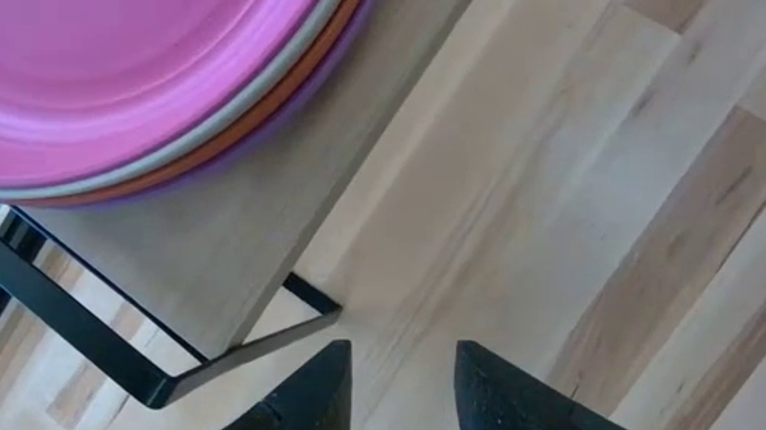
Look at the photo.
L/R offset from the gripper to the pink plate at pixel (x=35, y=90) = 10 centimeters left.
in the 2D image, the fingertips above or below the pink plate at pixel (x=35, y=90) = Below.
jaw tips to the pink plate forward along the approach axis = 5 centimeters.
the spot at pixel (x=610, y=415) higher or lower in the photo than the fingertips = Lower.
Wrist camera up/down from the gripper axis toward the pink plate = Up.
